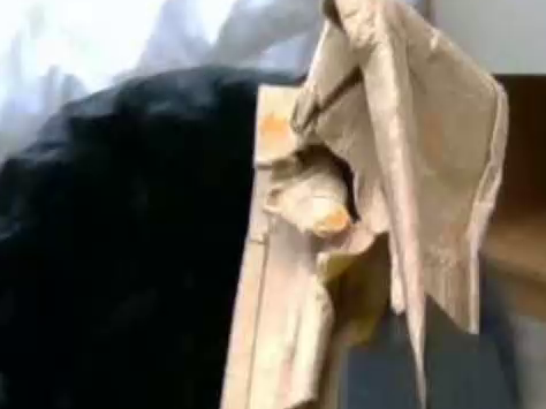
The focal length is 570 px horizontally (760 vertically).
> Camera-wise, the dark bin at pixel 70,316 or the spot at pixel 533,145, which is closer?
the dark bin at pixel 70,316
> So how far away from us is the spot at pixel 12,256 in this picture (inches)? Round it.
10 inches
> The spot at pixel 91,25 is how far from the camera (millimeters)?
591 millimeters
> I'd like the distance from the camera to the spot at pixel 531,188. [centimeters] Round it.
92 centimeters
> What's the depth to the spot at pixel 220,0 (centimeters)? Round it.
65 centimeters
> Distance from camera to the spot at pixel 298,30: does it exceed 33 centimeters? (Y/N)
Y
